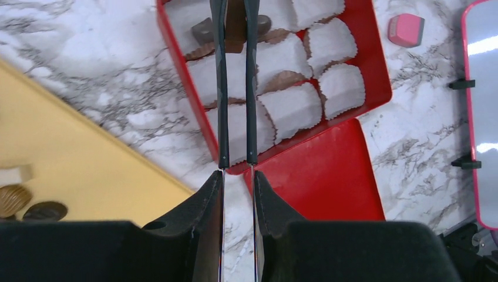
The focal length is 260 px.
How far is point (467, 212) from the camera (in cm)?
52.7
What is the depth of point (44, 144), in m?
0.264
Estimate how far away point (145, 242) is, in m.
0.037
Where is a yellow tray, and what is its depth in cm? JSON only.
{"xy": [92, 174], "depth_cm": 28.2}
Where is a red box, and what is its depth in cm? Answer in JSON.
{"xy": [275, 167], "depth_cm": 36.0}
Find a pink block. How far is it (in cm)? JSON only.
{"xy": [405, 32], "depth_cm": 39.1}
